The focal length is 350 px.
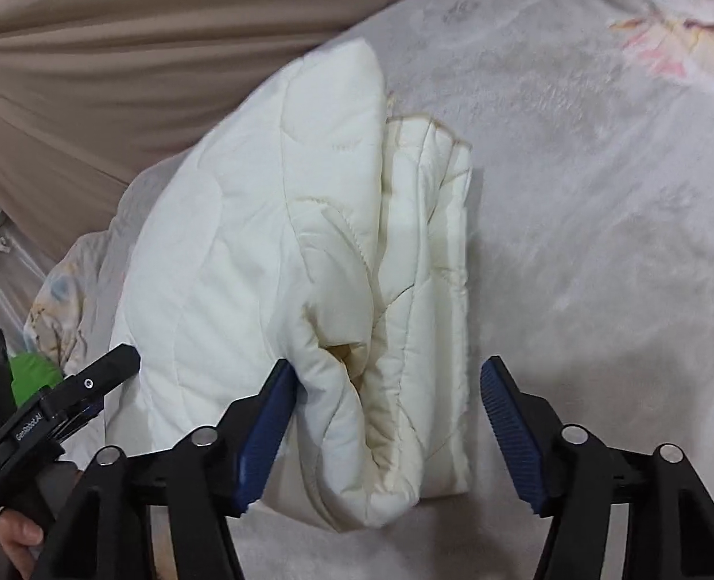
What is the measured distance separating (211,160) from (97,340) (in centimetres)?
65.8

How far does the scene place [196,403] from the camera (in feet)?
0.49

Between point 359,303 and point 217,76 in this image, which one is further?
point 217,76

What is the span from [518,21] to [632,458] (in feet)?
1.49

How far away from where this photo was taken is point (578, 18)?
10.10 inches

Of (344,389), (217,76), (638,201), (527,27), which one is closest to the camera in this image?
(344,389)

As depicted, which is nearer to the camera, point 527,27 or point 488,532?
point 488,532

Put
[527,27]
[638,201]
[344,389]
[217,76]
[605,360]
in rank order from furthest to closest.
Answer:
1. [217,76]
2. [527,27]
3. [638,201]
4. [605,360]
5. [344,389]

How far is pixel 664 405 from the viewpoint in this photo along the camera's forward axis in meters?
0.10

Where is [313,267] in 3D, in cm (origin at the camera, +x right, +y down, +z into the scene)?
(-1.5, -0.7, 12.0)

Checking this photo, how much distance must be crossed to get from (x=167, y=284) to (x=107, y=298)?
2.273 feet

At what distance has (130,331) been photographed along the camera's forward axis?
0.20 m

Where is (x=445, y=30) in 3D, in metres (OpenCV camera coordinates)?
(0.111, -0.346, 0.373)

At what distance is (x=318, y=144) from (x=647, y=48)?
34.5cm

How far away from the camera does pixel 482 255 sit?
8.20 inches

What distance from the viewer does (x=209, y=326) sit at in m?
0.15

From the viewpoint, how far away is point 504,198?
0.22 metres

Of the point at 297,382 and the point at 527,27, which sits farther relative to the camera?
the point at 527,27

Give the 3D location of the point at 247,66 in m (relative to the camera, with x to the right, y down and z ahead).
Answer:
(-0.220, -0.420, 0.561)

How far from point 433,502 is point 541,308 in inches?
4.47

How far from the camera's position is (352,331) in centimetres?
12.2

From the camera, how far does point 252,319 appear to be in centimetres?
14.4
